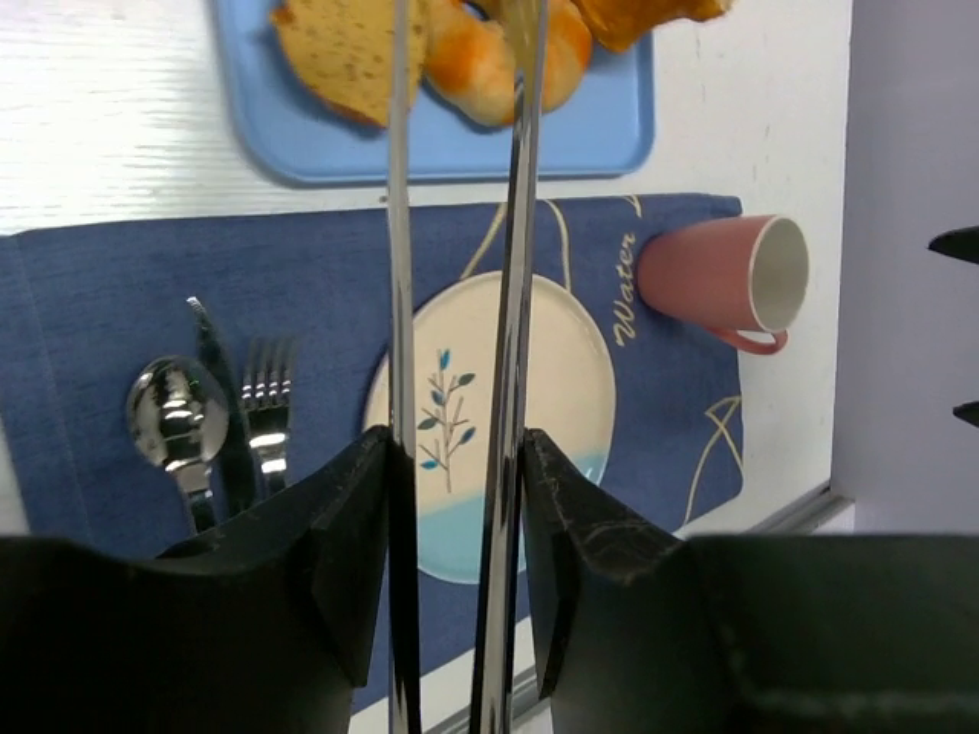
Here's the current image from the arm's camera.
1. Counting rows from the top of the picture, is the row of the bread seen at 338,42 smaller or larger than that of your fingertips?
The row number is smaller for the bread seen at 338,42.
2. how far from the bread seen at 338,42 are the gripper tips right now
Around 23 centimetres to the bread seen at 338,42.
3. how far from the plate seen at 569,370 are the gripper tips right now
Around 30 centimetres to the plate seen at 569,370.
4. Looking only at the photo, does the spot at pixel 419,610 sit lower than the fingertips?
Yes.
